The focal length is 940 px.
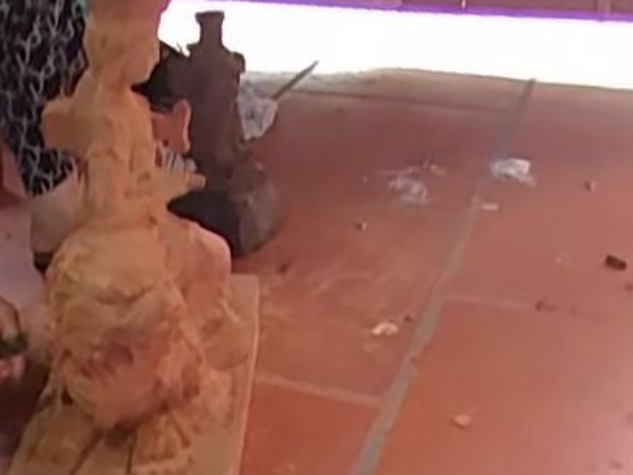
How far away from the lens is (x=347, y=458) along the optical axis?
996mm

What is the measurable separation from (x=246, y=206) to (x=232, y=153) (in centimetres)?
8.3

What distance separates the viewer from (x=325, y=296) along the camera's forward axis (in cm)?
130.6

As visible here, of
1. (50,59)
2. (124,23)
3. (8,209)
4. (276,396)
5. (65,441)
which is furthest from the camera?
(8,209)

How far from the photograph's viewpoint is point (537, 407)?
3.502ft

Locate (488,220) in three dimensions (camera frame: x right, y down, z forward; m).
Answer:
(0.285, -0.029, 1.576)

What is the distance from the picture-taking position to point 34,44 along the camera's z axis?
1.224 metres

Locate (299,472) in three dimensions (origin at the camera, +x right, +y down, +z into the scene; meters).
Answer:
(-0.018, 0.244, 0.986)

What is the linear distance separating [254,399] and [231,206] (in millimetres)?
369

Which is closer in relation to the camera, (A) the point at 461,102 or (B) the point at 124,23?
(B) the point at 124,23

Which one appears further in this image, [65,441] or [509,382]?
[509,382]

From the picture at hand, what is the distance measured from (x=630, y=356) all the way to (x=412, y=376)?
0.858ft

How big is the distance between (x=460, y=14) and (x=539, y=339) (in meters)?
0.867

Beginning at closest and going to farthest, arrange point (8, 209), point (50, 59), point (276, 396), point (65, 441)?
point (65, 441) < point (276, 396) < point (50, 59) < point (8, 209)

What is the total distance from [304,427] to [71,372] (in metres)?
0.274

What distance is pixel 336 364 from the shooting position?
1.219 m

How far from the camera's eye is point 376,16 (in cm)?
195.9

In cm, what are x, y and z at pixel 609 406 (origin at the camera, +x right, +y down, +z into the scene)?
(32.6, 18.8, 106.9)

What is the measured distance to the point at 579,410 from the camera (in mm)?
1062

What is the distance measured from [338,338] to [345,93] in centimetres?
88.3

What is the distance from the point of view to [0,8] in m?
1.197

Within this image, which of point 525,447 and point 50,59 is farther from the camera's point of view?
point 50,59

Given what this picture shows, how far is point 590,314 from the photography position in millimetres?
1221
